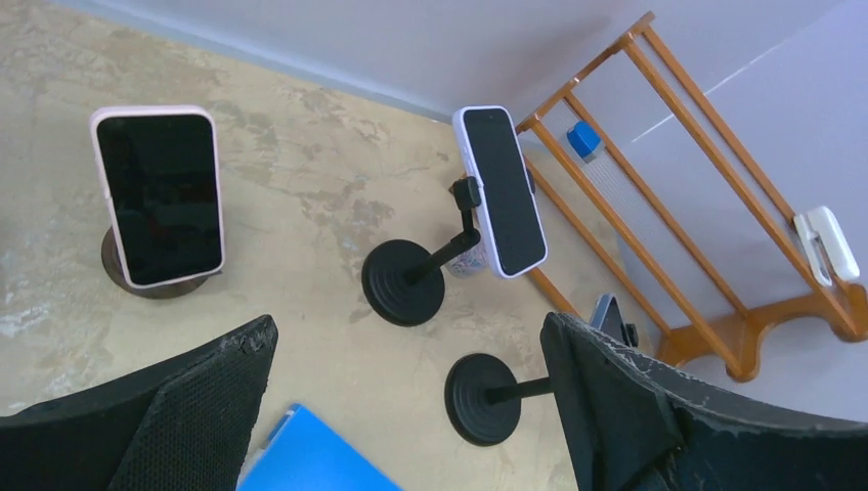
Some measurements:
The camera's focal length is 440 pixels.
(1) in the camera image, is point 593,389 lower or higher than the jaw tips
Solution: Lower.
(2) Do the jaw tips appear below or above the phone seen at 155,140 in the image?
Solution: Below.
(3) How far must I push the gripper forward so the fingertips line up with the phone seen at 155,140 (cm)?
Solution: 17.6 centimetres.
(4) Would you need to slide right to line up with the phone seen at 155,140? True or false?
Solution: False.
